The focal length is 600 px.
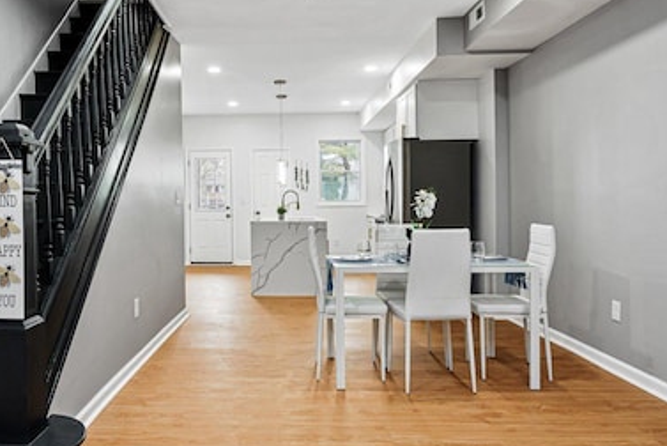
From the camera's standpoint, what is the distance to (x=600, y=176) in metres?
4.41

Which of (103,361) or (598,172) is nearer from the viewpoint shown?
(103,361)

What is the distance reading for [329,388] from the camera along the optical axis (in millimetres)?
3724

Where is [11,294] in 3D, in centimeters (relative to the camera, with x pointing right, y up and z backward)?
(-124, -28, -217)

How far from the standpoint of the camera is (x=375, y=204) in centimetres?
1132

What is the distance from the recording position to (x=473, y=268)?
153 inches

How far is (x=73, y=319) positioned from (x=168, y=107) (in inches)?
112

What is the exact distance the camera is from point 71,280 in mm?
2678

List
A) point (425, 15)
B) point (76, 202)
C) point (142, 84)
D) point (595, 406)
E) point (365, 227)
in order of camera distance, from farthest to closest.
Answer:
point (365, 227), point (425, 15), point (142, 84), point (595, 406), point (76, 202)

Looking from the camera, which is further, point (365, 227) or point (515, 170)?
point (365, 227)

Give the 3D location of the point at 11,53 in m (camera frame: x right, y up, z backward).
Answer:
(-2.08, 1.09, -3.66)

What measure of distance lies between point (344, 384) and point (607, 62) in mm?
2800

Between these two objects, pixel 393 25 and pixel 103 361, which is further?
pixel 393 25

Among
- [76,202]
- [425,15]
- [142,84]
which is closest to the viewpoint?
[76,202]

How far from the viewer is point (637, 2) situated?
399 centimetres

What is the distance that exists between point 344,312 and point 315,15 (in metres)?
2.69

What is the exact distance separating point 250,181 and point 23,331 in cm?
904

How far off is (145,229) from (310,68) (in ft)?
12.3

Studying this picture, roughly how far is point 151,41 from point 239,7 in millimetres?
783

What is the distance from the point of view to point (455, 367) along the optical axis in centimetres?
429

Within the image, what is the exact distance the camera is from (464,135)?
6520 mm

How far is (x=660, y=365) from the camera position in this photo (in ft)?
12.3

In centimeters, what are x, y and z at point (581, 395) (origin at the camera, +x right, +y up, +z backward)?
(143, -101, -371)
